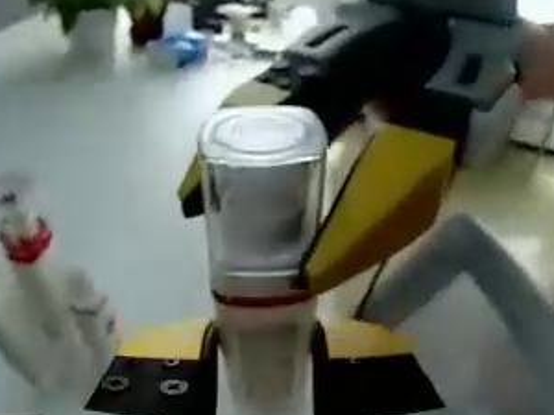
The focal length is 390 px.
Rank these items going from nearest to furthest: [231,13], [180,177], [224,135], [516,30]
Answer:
[224,135], [516,30], [180,177], [231,13]

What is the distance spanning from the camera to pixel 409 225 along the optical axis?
0.093 meters

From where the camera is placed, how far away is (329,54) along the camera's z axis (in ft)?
0.431

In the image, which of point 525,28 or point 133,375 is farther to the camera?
point 525,28

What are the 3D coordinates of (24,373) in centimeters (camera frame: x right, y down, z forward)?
(-18.2, 13.2, 22.9)

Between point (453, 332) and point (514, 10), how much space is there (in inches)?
9.42

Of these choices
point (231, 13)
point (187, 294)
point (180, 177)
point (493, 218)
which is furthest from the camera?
point (493, 218)

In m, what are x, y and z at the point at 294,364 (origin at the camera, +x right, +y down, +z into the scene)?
(0.005, 0.044, 0.104)

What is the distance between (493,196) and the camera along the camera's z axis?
1896mm

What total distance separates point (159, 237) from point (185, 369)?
1.184 feet

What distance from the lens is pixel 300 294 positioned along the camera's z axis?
89mm

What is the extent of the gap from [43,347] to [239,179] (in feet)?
0.889

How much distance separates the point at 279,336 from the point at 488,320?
0.751 feet

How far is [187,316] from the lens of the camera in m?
0.355

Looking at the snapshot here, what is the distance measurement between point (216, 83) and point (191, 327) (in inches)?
29.62

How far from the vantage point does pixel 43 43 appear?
94.0 centimetres

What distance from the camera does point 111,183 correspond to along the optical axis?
492mm

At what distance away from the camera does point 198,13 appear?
1062mm

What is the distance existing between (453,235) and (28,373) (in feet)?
1.107

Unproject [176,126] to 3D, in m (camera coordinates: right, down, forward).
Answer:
(-0.168, -0.134, 0.630)

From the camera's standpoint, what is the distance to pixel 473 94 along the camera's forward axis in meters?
0.104

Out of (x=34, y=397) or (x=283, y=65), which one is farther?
(x=34, y=397)
